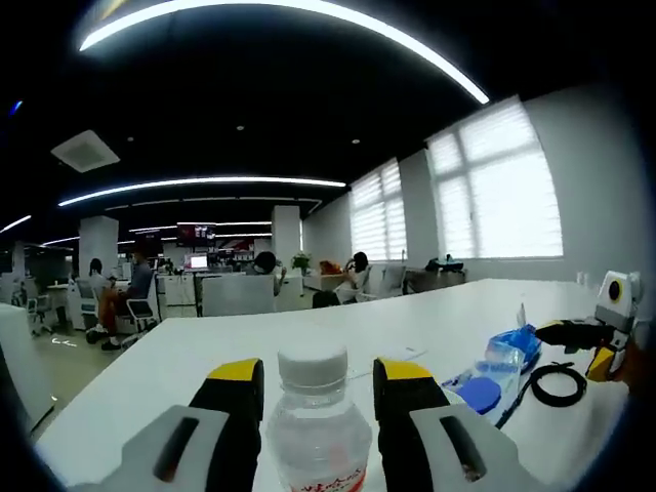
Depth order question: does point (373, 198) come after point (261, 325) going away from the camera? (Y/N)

Y.

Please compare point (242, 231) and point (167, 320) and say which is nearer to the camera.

Point (167, 320).

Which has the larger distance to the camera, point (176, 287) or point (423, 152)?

Point (176, 287).

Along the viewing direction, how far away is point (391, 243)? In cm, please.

Approx. 377 centimetres.

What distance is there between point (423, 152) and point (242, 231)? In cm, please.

Approx. 449 centimetres.

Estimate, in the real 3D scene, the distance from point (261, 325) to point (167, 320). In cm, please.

Approx. 44 centimetres.

